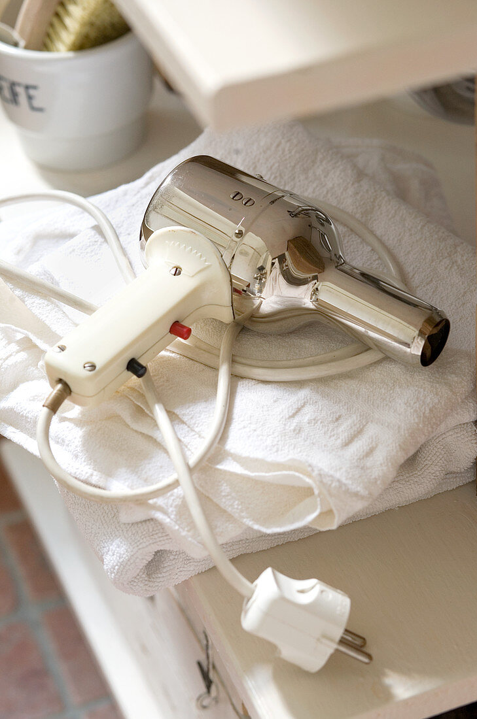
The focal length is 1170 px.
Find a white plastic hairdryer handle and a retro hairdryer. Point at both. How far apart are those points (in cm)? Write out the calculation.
White plastic hairdryer handle: at (144, 315), depth ≈ 60.7 cm
Retro hairdryer: at (235, 277), depth ≈ 62.5 cm
Difference across the image ≈ 5.2 cm
Depth difference = 62.5 − 60.7 = 1.8 cm
Straight-line distance = √(difference across the image² + depth difference²) = √(5.2² + 1.8²) = 5.5 cm
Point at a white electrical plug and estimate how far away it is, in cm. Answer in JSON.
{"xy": [301, 619], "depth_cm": 53.5}
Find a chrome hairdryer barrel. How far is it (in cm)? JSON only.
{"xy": [294, 257], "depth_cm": 61.7}
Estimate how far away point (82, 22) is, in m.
0.80
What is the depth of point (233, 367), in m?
0.63
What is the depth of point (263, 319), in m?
0.64
